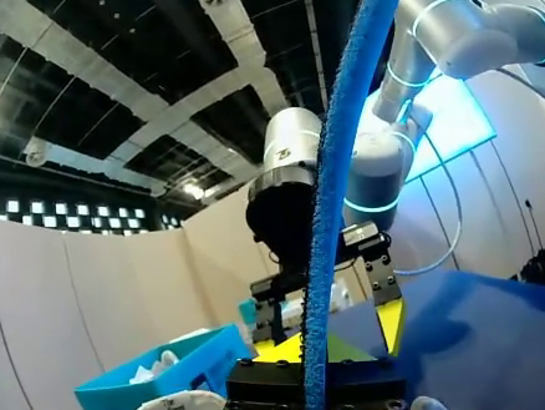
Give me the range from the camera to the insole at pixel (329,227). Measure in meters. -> The camera is 0.061 meters from the insole at pixel (329,227).
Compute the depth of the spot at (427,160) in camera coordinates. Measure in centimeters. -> Estimated at 139.4 centimeters.
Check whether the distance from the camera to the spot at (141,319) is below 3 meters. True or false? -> true
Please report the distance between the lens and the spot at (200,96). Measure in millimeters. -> About 4643 millimeters.
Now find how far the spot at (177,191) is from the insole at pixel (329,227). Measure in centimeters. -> 720.2 centimeters
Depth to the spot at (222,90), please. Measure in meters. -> It's 4.698 meters away.
